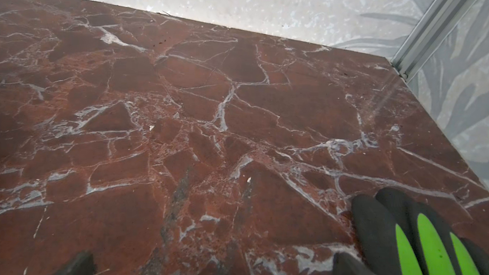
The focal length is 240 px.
Query: Please estimate the fingertips' distance from the marble seen at [167, 143].
a: 8.3 centimetres
b: 13.9 centimetres
Result: b
